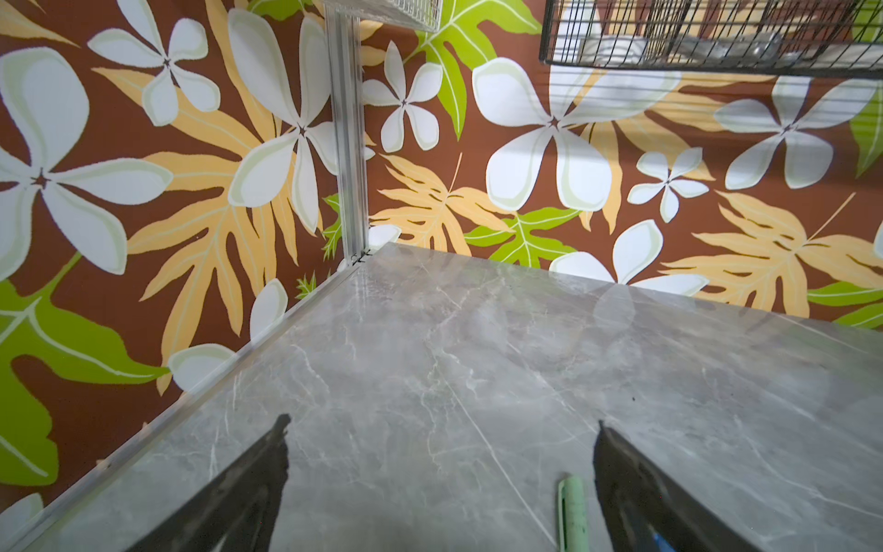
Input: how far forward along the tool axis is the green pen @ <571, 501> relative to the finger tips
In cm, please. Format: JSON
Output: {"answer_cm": 6.2}
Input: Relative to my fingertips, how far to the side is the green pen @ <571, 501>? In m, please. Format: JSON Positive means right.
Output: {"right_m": 0.092}
